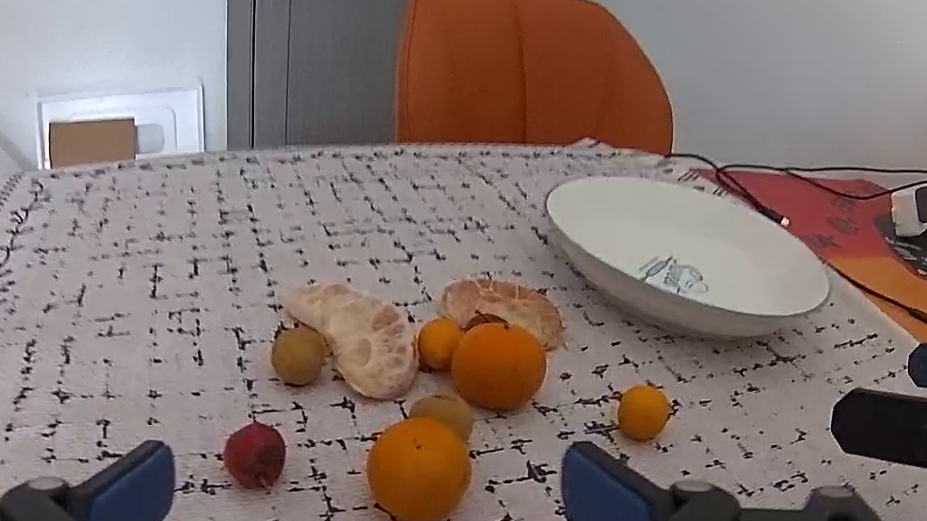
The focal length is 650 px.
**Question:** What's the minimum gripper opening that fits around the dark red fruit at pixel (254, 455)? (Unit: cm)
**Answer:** 2.4 centimeters

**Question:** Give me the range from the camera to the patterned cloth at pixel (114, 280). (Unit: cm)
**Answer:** 36.8 centimeters

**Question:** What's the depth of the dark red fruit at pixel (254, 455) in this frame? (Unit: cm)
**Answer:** 23.5 centimeters

